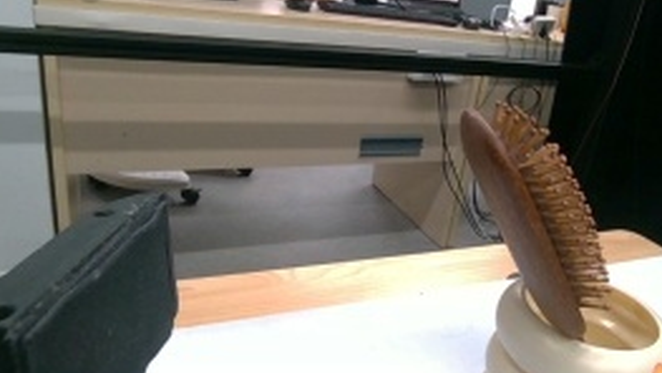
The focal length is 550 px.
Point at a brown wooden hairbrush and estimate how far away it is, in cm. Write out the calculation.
Location: (524, 172)
Opposite edges: (504, 233), (582, 198)
Size in pixels = √((582 − 504)² + (233 − 198)²) = 85 px
Real size ≈ 4.0 cm
Distance from the camera = focal length × real size / size in pixels = 550 × 4.0 / 85 = 25.9 cm
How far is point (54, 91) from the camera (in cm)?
123.5
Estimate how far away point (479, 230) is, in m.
1.92
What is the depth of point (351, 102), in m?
1.54
